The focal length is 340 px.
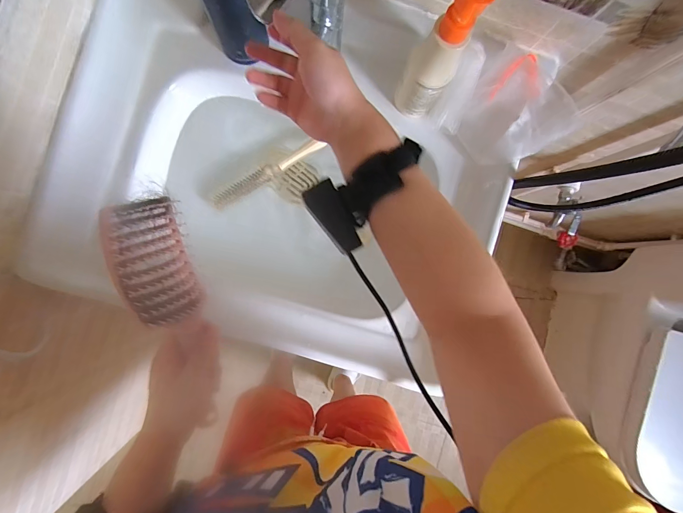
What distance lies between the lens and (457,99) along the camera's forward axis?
1.421 ft

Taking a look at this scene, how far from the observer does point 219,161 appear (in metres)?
0.575

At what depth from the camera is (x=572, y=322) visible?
1.078 m

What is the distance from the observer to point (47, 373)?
55.7 cm

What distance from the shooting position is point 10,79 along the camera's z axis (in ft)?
1.205

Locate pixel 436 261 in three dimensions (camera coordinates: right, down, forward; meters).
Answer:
(0.072, 0.003, 0.261)

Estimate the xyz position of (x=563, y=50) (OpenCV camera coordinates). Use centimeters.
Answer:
(26.9, -24.9, 41.7)

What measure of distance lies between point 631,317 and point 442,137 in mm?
801

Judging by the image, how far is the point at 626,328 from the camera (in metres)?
0.895

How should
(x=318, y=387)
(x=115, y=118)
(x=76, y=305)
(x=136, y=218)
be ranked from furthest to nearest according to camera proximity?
(x=318, y=387) > (x=76, y=305) > (x=115, y=118) > (x=136, y=218)

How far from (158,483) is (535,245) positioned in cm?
119.0

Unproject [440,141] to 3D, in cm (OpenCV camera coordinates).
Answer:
(13.7, -15.9, 47.8)

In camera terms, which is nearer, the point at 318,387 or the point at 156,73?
the point at 156,73

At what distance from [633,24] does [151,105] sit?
58.5cm

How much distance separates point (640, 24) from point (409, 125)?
10.12 inches

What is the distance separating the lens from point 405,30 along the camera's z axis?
43.9 centimetres

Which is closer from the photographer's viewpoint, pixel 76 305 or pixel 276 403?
pixel 76 305

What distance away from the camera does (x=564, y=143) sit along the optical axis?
60.7 centimetres

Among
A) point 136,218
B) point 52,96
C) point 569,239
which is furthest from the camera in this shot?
point 569,239

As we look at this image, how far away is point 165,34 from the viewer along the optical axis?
47.0 cm

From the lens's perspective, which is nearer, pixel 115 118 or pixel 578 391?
pixel 115 118

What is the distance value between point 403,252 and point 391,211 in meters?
0.034

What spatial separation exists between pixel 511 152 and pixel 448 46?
0.570 feet
